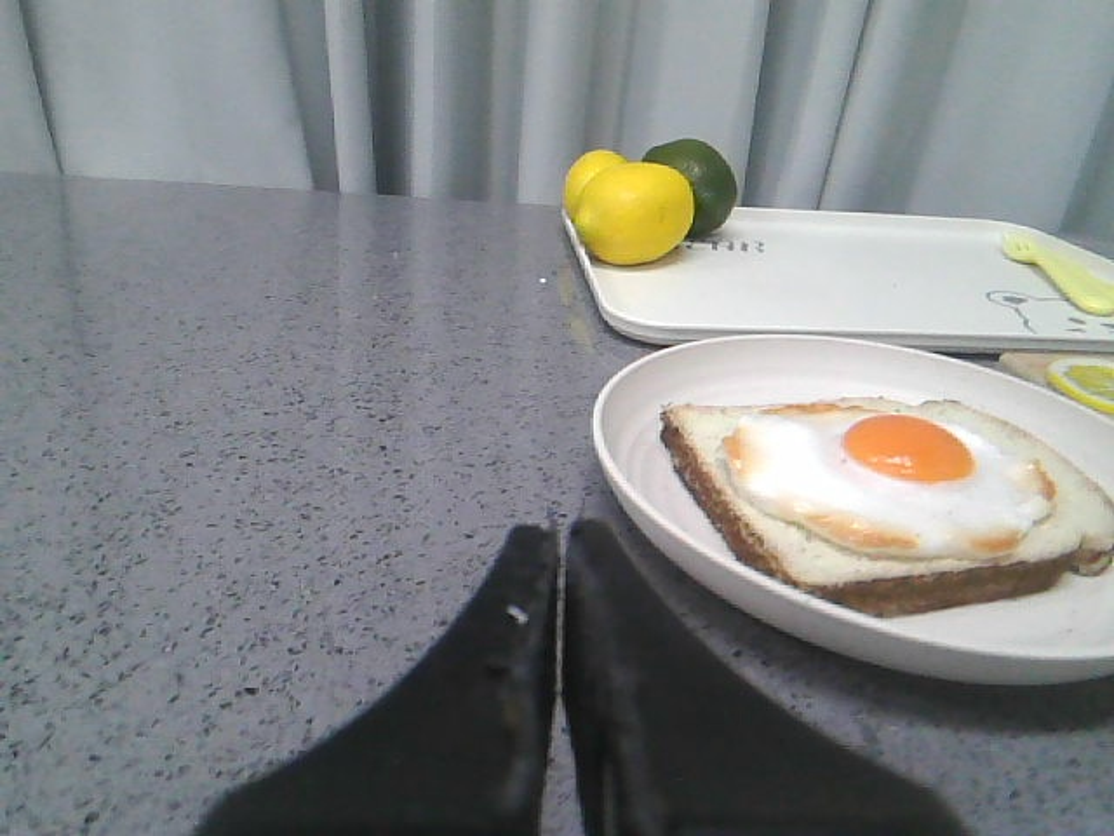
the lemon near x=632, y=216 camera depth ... 51.1 cm
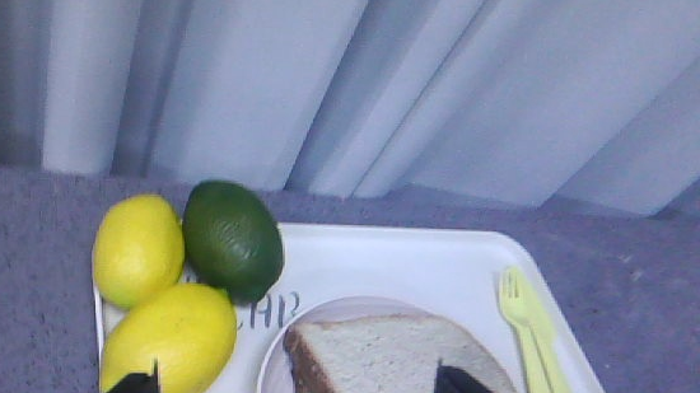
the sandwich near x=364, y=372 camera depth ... 37.7 cm
